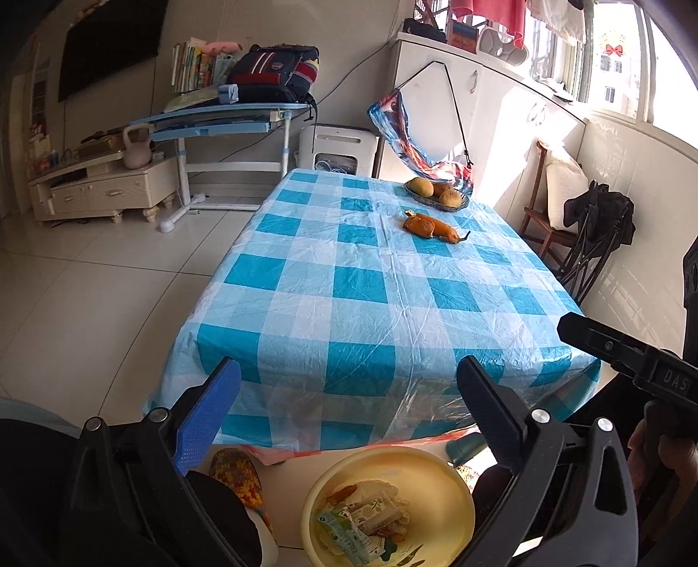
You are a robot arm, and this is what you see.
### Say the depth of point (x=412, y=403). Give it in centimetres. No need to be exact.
23 cm

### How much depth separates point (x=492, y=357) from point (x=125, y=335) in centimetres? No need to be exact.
42 cm

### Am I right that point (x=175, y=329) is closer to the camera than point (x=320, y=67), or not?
yes

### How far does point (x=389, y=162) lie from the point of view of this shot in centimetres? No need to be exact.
117 cm

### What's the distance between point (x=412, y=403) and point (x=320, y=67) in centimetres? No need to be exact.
149 cm

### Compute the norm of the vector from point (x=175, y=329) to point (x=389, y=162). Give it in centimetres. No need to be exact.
112 cm

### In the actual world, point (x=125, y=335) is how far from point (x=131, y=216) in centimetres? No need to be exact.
101 cm

